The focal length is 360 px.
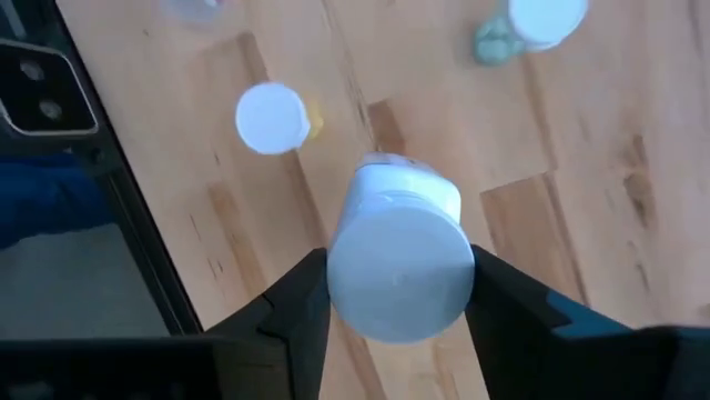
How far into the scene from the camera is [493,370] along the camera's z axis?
8.1cm

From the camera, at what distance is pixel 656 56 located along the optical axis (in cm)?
17.8

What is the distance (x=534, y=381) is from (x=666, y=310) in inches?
7.98

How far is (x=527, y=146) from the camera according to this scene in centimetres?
19.0

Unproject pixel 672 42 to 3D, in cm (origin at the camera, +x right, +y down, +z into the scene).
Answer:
(15.3, -7.8, 17.6)

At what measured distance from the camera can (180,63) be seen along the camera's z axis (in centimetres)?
19.1

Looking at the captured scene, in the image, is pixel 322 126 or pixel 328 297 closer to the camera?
pixel 328 297

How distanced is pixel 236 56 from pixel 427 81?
10.2cm

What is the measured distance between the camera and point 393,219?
0.287 feet

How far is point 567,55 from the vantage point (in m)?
0.180

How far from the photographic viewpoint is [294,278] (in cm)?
8.3

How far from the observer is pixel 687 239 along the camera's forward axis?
0.643 ft

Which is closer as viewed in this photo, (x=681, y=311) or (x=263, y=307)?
(x=263, y=307)

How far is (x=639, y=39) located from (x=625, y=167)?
6.4 cm

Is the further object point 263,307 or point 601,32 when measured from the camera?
point 601,32

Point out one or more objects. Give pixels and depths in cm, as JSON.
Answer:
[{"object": "white cap", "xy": [401, 261], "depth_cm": 8.9}]

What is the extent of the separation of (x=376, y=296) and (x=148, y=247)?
0.180 m

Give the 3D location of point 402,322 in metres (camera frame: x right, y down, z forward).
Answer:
(0.010, 0.031, 0.092)
